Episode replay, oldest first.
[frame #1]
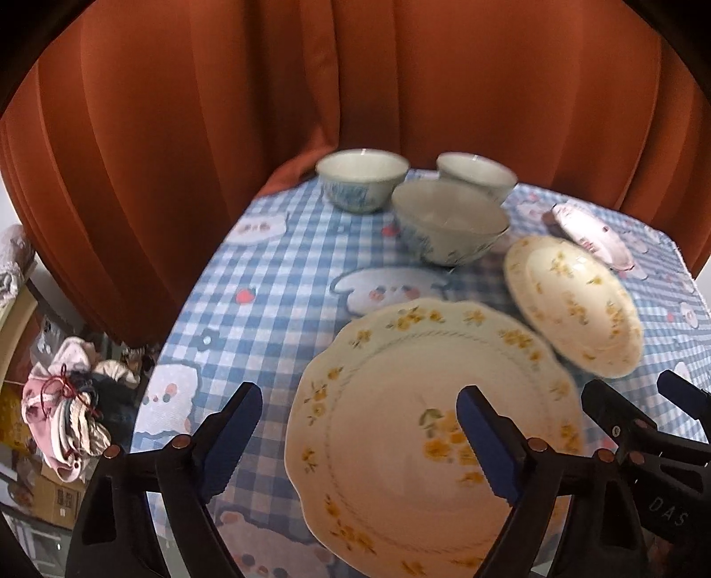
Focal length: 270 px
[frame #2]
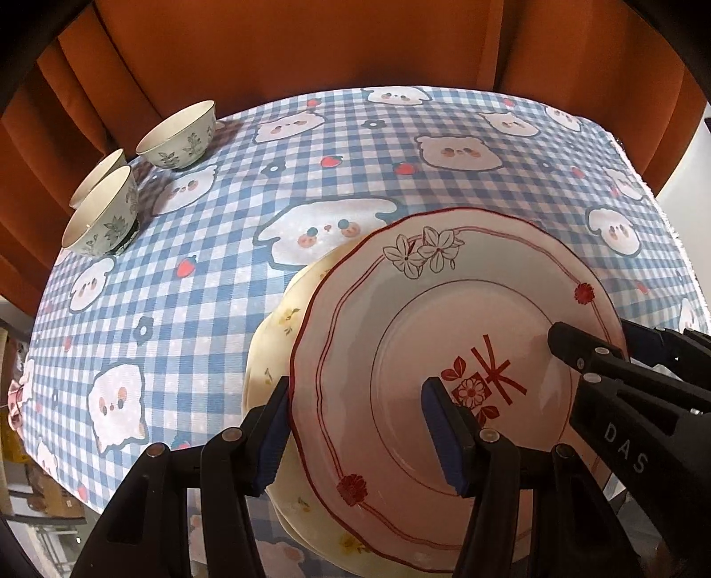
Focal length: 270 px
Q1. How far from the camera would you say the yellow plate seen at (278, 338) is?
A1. around 0.136 m

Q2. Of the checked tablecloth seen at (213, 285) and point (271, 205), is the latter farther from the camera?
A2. yes

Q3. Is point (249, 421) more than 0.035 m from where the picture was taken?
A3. yes

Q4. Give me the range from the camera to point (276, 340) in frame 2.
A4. around 0.136 m

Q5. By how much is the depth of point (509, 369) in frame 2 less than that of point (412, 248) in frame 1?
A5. 0.146 m

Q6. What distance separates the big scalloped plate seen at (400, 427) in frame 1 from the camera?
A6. around 0.180 m

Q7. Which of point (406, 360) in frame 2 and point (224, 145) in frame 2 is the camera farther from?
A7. point (224, 145) in frame 2

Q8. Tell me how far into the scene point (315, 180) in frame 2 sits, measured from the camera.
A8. around 0.246 m

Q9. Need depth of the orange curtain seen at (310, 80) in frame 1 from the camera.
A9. around 0.303 m

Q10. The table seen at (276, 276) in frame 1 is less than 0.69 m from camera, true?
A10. yes

